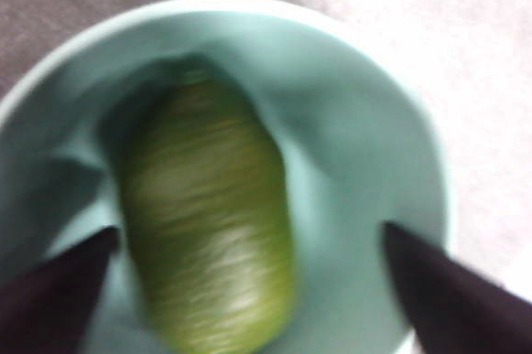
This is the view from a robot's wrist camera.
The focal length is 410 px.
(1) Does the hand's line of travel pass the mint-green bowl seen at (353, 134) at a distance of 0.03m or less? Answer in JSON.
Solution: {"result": false}
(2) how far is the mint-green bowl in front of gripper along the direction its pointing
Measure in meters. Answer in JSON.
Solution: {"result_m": 0.02}
